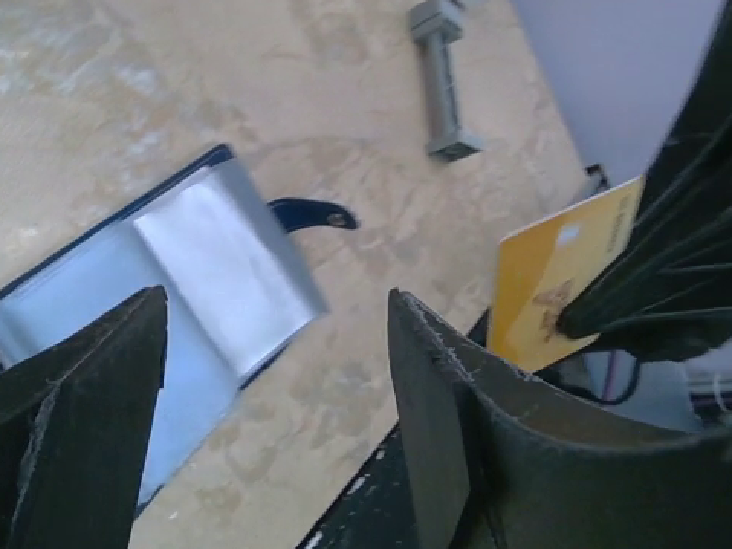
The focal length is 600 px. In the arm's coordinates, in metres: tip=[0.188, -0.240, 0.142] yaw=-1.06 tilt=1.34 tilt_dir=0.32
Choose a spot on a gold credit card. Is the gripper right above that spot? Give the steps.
Gold credit card: at (558, 256)
Where the gripper would land: (70, 366)
Error right in the picture: about 0.087 m
Error up in the picture: about 0.024 m
Picture right, in the arm's axes = (cos(yaw), sin(yaw)) = (cos(-1.06), sin(-1.06)) = (0.489, -0.872)
Picture up, in the arm's axes = (-sin(yaw), cos(yaw)) = (0.872, 0.489)
Move = error right * picture right + error up * picture up = 0.087 * (0.489, -0.872) + 0.024 * (0.872, 0.489) = (0.063, -0.064) m
New position = tip + move = (0.188, -0.240) + (0.063, -0.064) = (0.251, -0.304) m
Distance to move = sqrt(0.063^2 + (-0.064)^2) = 0.090 m
Lined up (within 0.02 m)? 0.090 >= 0.02, so no
